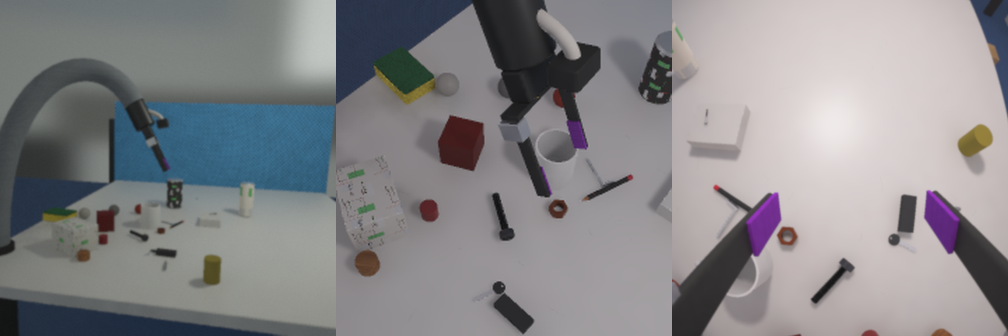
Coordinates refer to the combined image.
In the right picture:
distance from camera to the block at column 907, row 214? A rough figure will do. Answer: The block at column 907, row 214 sits 33 centimetres from the camera.
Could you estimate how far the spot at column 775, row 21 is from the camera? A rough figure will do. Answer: The spot at column 775, row 21 sits 44 centimetres from the camera.
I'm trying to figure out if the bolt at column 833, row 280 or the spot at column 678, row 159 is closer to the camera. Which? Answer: Between the bolt at column 833, row 280 and the spot at column 678, row 159, the one closer to the camera is the bolt at column 833, row 280.
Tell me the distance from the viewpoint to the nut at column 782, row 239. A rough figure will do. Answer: In camera coordinates, the nut at column 782, row 239 has a depth of 31 centimetres.
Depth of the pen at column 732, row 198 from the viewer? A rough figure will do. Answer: Relative to the camera, the pen at column 732, row 198 sits at a depth of 33 centimetres.
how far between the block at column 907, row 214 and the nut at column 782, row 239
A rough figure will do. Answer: distance from the block at column 907, row 214 to the nut at column 782, row 239 is roughly 18 centimetres
